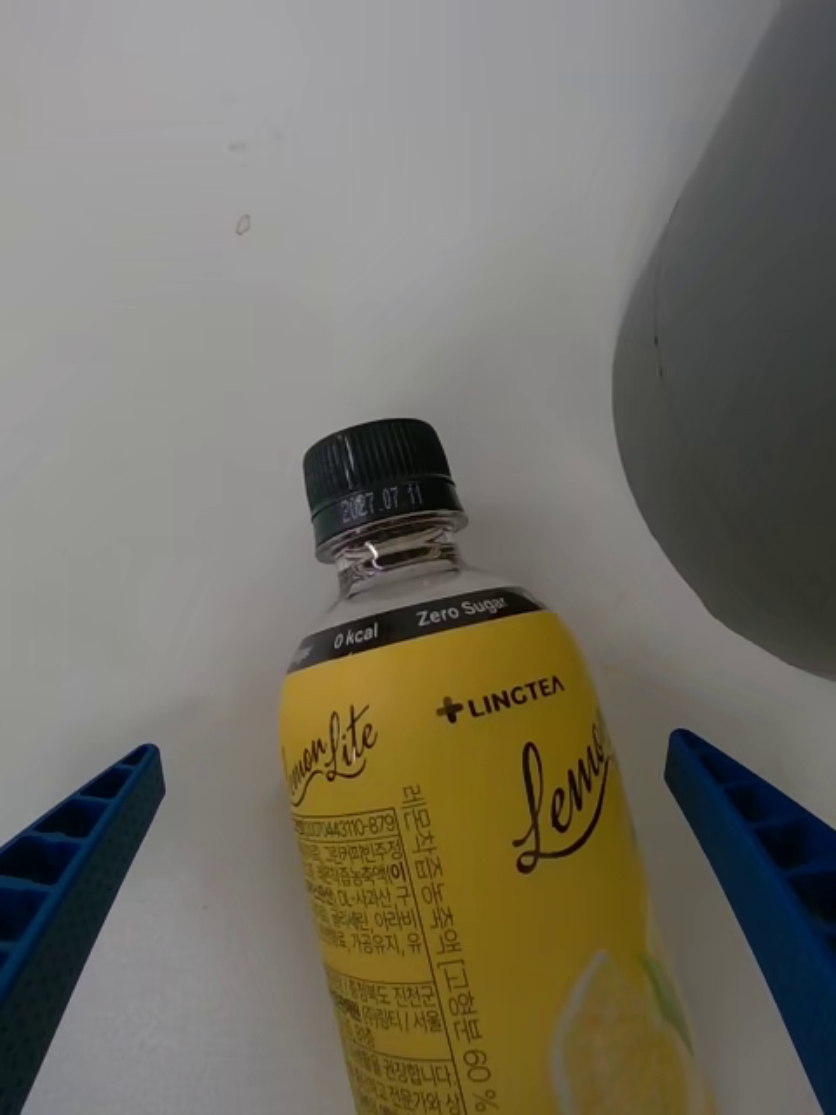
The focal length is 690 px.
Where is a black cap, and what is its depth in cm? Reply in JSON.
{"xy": [378, 478], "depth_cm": 13.1}
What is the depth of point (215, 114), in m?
0.196
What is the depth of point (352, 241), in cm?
19.2
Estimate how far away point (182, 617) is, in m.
0.169
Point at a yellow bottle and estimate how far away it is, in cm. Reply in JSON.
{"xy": [478, 821], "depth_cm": 10.5}
